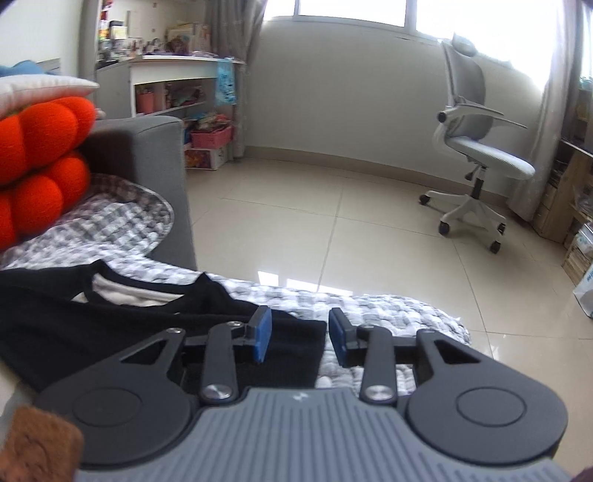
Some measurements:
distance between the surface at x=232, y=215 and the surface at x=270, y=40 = 1.30 m
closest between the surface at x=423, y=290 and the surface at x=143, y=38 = The surface at x=423, y=290
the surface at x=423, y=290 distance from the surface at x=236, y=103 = 1.63 m
